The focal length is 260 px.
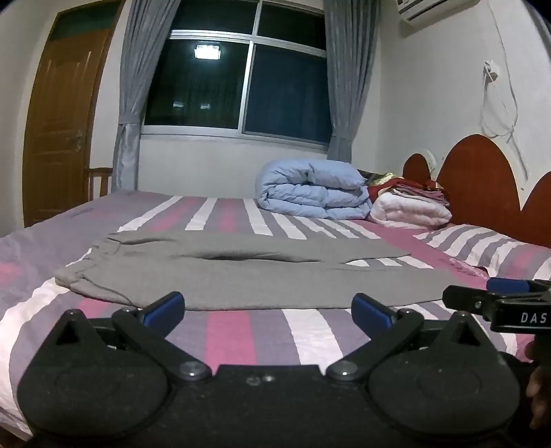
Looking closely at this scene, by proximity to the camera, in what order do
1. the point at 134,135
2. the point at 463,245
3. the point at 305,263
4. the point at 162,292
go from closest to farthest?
the point at 162,292
the point at 305,263
the point at 463,245
the point at 134,135

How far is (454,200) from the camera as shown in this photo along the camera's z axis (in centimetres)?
124.2

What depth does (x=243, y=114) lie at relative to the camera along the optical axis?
6.299ft

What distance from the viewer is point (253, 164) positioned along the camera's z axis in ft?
6.542

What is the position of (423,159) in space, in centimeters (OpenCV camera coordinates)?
(106.6, -52.7, 152.2)

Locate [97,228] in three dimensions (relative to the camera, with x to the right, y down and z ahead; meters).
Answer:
(-0.517, -0.016, 0.641)

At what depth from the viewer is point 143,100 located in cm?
158.5

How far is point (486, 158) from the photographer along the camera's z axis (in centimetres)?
99.6

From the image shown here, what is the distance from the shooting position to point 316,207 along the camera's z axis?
1.184 m

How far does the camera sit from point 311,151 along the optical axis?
2.094 metres

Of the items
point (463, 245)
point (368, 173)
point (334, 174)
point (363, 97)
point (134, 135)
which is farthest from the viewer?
point (363, 97)

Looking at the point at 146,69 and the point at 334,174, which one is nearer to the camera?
the point at 334,174

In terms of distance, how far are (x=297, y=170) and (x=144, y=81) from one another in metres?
1.429

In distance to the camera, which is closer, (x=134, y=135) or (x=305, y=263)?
(x=305, y=263)

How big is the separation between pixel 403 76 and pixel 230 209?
1862 mm

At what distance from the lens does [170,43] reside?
161.2 cm

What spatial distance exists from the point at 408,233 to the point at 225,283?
97.8cm

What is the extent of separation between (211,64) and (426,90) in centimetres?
171.9

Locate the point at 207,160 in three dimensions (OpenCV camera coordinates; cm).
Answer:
(-49.6, -57.2, 189.7)

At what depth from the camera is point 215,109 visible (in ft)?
6.101

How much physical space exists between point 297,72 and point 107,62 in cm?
164.8

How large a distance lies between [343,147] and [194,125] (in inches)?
48.33

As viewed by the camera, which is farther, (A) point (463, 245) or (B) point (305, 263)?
(A) point (463, 245)
